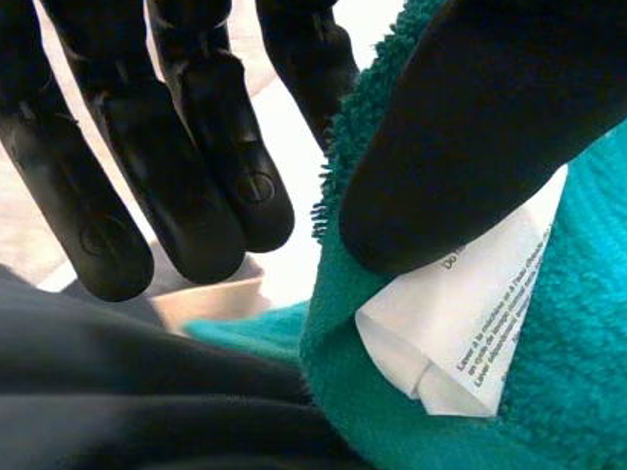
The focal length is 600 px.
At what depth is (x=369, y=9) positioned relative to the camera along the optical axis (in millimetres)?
719

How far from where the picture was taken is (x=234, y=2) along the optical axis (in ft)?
2.147

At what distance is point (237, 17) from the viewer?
660 millimetres

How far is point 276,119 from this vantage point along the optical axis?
0.579m

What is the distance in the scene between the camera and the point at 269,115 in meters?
0.601

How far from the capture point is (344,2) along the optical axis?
0.730m

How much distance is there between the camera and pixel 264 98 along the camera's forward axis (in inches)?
26.07
